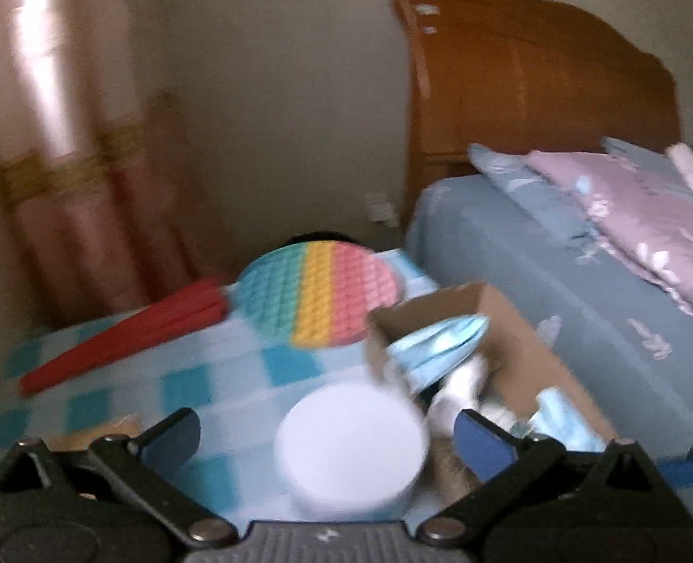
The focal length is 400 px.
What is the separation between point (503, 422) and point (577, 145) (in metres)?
1.313

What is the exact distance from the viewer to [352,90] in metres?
1.051

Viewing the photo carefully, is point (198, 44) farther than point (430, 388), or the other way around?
point (198, 44)

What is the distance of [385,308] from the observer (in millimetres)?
348

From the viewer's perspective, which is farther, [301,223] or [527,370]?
[301,223]

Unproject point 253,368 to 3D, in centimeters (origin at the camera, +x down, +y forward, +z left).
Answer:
(8.6, 38.1, 9.2)

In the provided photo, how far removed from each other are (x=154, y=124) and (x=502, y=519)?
762mm

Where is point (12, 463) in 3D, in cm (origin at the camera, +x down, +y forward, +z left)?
(4.0, 6.0, 7.7)

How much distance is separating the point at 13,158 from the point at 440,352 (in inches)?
23.04

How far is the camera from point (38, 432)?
29.4 cm

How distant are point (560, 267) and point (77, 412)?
85.4 cm

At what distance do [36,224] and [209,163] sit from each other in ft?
2.049

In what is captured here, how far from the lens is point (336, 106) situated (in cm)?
106.3

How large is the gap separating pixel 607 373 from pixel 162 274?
2.599 ft

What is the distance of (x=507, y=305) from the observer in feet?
1.157

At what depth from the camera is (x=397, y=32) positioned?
0.986 meters

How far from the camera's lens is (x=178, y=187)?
2.592 feet

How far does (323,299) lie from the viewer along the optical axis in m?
0.459

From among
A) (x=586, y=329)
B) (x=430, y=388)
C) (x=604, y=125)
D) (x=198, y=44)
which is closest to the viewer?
(x=430, y=388)

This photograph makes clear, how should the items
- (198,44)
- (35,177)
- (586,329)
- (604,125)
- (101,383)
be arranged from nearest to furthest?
(101,383), (35,177), (586,329), (198,44), (604,125)

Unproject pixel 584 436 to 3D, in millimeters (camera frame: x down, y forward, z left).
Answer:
(113, 247, -183)

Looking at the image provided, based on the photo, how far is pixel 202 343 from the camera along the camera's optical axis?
410mm

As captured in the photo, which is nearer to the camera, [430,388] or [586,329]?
[430,388]
